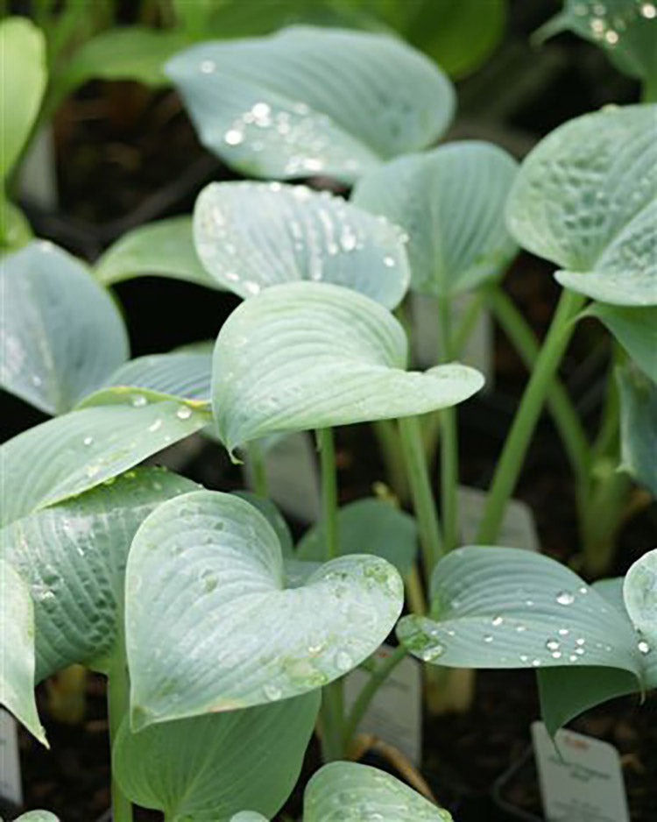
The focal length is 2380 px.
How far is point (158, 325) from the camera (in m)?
1.641
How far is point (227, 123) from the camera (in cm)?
135.4
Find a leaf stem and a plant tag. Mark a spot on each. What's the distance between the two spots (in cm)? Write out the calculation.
Leaf stem: at (448, 437), depth ~ 127.3 cm
Plant tag: at (392, 705), depth ~ 124.7 cm
Gap in the image plane ~ 14.4 cm
Depth gap = 127.3 - 124.7 = 2.6 cm
Straight-line distance = sqrt(gap in the image plane**2 + depth gap**2) = sqrt(14.4**2 + 2.6**2) = 14.6 cm
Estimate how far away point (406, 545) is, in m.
1.247
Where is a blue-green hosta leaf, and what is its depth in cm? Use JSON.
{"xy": [312, 100], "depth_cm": 136.8}
